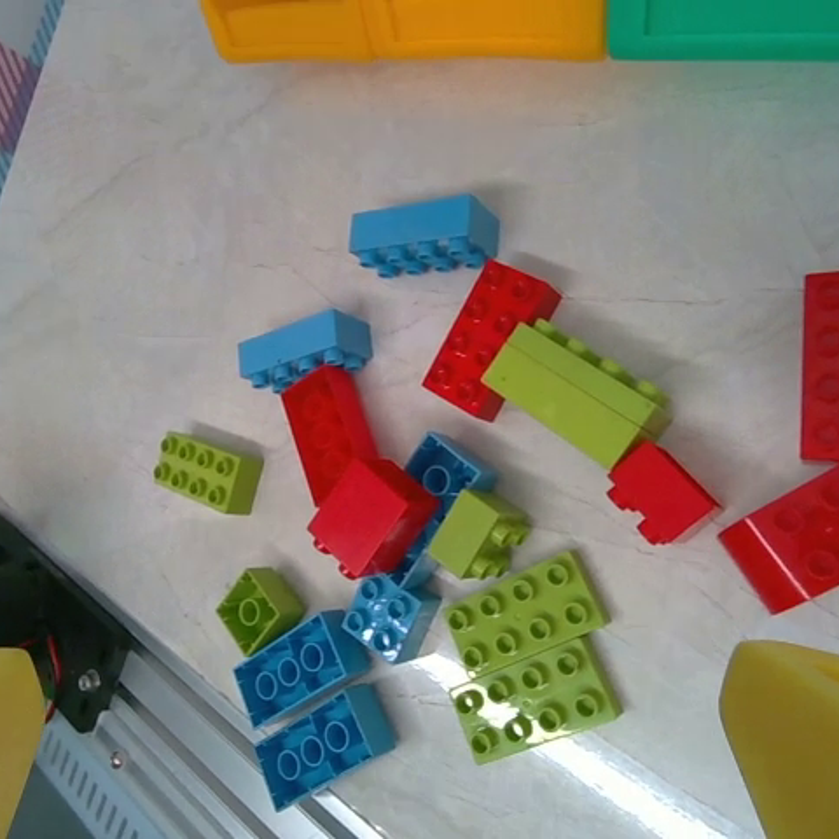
How far does the hand have to reach forward to get level with the legos at <376, 516> in centimeters? Leave out the unit. 16.0
